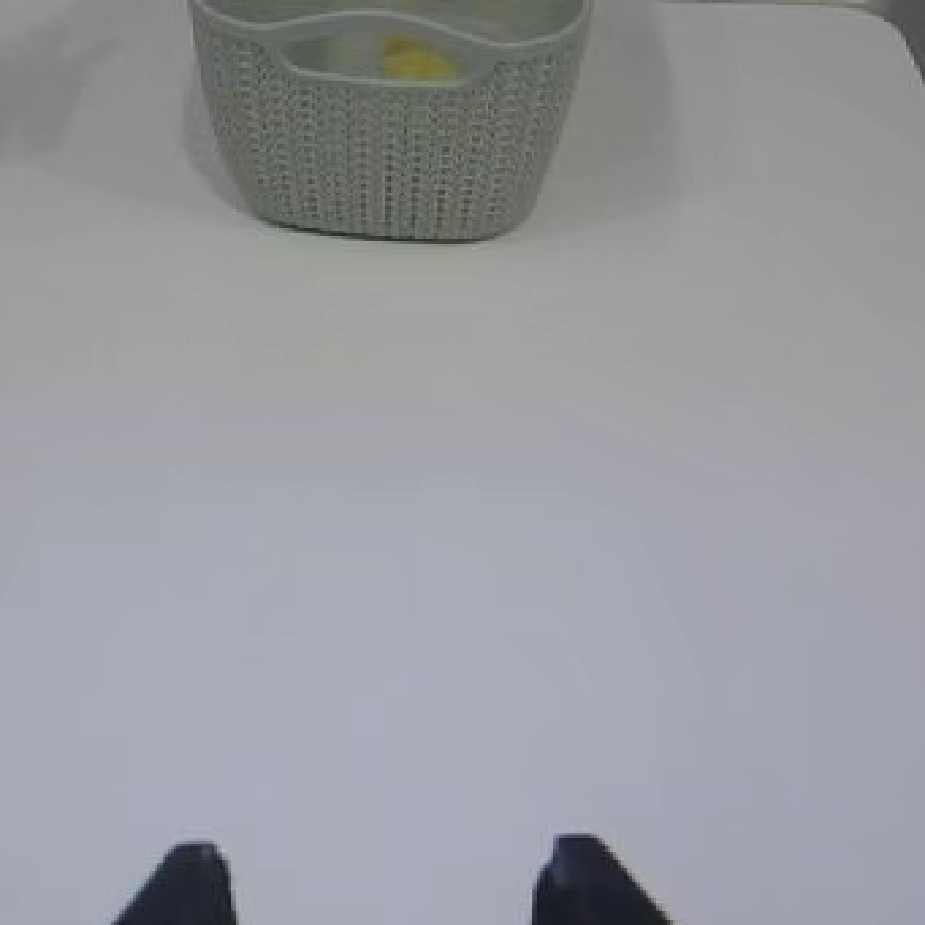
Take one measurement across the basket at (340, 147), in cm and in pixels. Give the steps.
Physical size ≈ 13.5 cm
Opposite edges: (212, 120), (562, 120)
Apparent size = 562 - 212 = 350 px
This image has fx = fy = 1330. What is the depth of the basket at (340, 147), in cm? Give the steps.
Distance from the camera = focal length · physical size / apparent size = 1330 · 13.5 / 350 = 51.3 cm
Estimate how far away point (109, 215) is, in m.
0.544
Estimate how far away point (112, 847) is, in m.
0.363
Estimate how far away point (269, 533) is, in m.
0.438
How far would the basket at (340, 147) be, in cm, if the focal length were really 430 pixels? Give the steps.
Distance from the camera = focal length · physical size / apparent size = 430 · 13.5 / 350 = 16.6 cm
